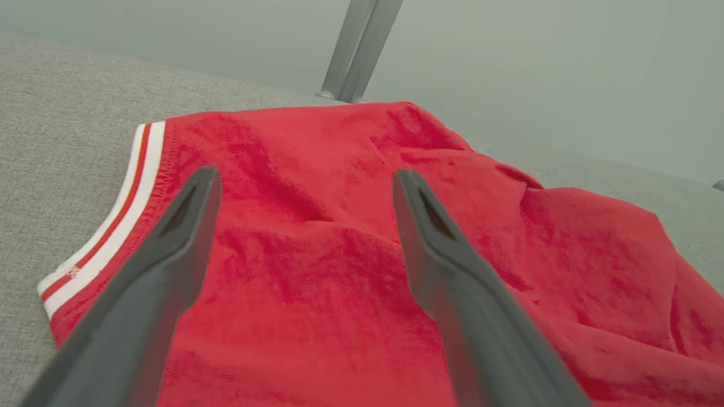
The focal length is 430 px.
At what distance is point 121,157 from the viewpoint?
0.241 meters

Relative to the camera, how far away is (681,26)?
79.1cm

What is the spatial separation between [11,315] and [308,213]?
0.142 m

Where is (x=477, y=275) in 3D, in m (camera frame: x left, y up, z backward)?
(-0.020, -0.012, -0.080)

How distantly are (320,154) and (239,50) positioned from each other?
455 mm

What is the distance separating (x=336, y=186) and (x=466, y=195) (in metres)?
0.087

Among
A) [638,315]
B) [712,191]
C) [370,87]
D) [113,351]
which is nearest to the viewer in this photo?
[113,351]

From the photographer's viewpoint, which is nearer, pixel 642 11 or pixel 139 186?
pixel 139 186

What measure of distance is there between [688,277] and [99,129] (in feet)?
1.228

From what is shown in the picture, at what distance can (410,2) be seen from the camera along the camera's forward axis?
65.0cm

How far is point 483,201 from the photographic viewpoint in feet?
0.931

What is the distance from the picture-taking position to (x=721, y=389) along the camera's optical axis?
0.782ft

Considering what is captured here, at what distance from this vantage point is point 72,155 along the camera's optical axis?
228 millimetres

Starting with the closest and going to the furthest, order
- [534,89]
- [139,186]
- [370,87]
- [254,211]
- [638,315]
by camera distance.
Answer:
[139,186], [254,211], [638,315], [370,87], [534,89]

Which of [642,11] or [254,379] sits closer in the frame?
[254,379]

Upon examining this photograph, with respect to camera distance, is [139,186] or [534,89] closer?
[139,186]

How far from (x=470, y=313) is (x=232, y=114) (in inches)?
8.20

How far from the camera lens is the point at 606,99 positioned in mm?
871

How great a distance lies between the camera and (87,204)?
208 mm

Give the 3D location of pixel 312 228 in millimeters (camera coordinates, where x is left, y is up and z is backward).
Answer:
(25, -12, -218)

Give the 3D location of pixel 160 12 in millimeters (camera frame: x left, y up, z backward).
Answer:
(289, 276, -564)

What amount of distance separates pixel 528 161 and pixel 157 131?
356 millimetres

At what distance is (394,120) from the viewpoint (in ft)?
1.100
